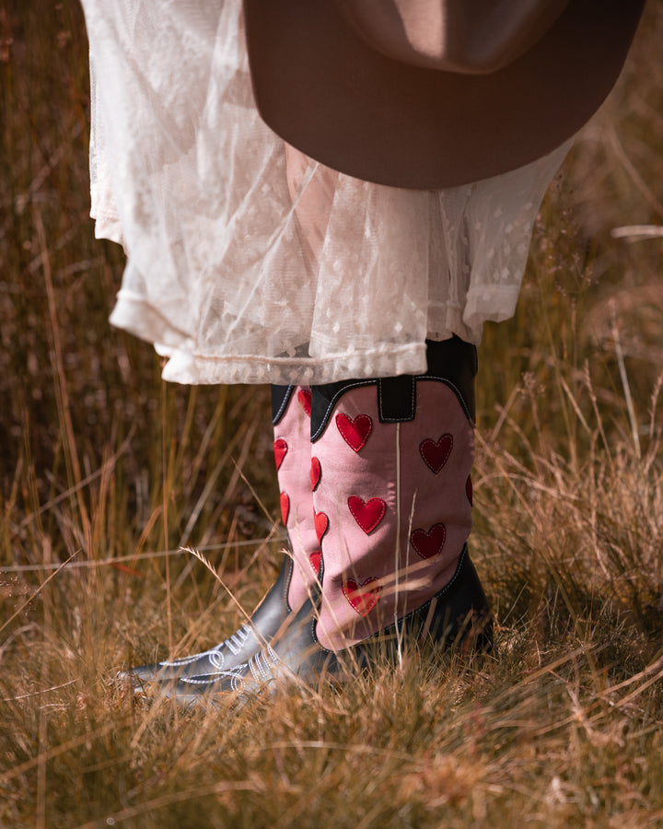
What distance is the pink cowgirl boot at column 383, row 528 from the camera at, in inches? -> 44.6 inches
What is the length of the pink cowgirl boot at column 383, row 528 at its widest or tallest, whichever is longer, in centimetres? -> 32.5 centimetres
